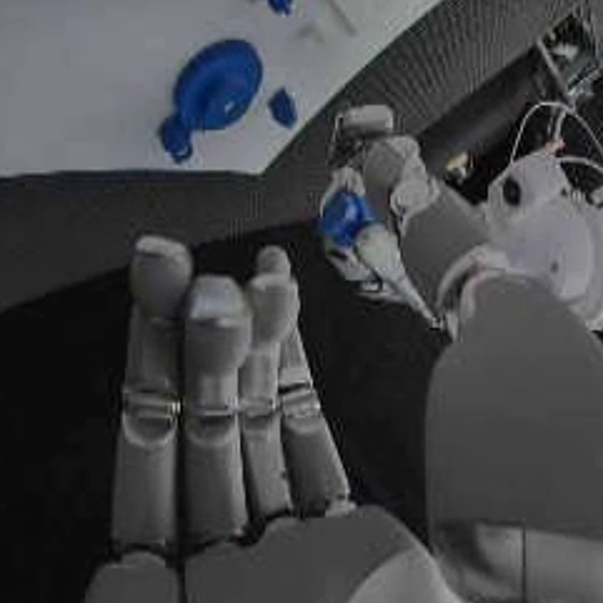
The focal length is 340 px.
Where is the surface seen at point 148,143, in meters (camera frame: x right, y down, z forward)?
(-0.110, -0.089, 0.222)

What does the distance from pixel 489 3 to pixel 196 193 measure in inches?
14.36

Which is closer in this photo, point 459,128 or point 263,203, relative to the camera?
point 263,203

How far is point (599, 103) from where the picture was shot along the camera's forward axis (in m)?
0.810

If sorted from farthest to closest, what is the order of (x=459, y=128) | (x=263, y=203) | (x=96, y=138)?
1. (x=459, y=128)
2. (x=263, y=203)
3. (x=96, y=138)

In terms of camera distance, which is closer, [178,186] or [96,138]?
[96,138]

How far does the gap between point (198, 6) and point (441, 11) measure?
24.6 cm

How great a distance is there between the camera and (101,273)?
33.3 centimetres

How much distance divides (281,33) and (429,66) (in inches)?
10.37

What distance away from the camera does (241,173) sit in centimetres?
36.3

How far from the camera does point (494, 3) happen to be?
0.960 feet

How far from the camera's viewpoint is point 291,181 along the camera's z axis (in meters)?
0.481

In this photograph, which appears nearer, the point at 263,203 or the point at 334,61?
the point at 334,61

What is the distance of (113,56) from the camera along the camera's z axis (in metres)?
0.145

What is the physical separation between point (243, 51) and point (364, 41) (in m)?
0.129

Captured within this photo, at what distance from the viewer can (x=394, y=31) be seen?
268 mm

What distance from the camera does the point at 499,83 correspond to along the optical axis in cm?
110.2

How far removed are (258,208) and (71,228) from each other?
29.2cm

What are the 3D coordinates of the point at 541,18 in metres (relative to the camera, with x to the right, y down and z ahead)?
(0.361, -0.369, 0.376)

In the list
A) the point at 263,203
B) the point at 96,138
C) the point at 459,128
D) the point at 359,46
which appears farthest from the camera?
the point at 459,128

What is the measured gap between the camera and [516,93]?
1075 millimetres

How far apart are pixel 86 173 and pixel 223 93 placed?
0.346ft

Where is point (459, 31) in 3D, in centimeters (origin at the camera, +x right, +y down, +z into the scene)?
(17.5, -25.9, 32.3)
